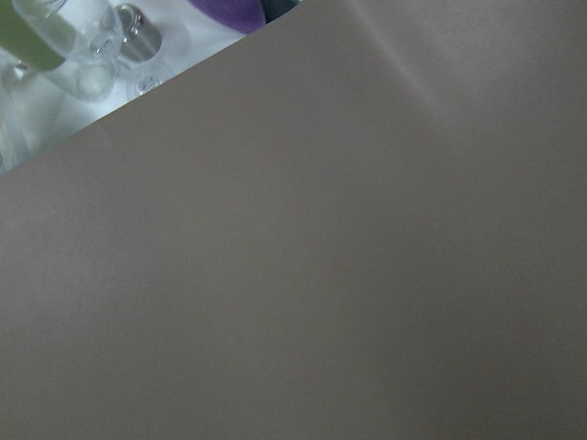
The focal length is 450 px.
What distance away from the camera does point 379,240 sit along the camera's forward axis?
389mm

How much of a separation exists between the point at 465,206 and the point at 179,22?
0.45 m

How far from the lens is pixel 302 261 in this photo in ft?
1.31

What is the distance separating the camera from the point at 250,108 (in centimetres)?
43.6

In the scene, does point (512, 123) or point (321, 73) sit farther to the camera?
point (321, 73)

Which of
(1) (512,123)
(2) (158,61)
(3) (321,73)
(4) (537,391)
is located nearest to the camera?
(4) (537,391)

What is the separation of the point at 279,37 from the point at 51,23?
8.45 inches

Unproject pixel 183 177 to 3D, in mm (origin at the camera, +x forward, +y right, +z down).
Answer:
(437, -108, -42)

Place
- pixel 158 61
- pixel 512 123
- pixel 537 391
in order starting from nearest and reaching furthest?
pixel 537 391 < pixel 512 123 < pixel 158 61

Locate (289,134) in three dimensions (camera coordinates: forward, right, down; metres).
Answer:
(0.423, -0.004, -0.080)

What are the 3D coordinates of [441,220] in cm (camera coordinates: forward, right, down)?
(38.1, 12.6, 0.0)

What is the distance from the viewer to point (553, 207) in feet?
1.20

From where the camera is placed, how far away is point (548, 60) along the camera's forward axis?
0.39 m

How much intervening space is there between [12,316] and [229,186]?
259 mm

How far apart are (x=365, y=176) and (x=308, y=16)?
172 mm

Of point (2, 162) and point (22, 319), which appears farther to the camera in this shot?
point (2, 162)

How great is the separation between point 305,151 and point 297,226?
0.07m

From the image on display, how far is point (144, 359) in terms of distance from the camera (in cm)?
41.3

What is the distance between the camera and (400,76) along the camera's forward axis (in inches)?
16.16

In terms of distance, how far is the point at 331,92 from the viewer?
0.42 m

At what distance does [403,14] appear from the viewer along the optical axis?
0.42 m

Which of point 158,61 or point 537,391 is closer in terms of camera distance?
point 537,391

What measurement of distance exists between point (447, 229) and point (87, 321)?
34.5cm
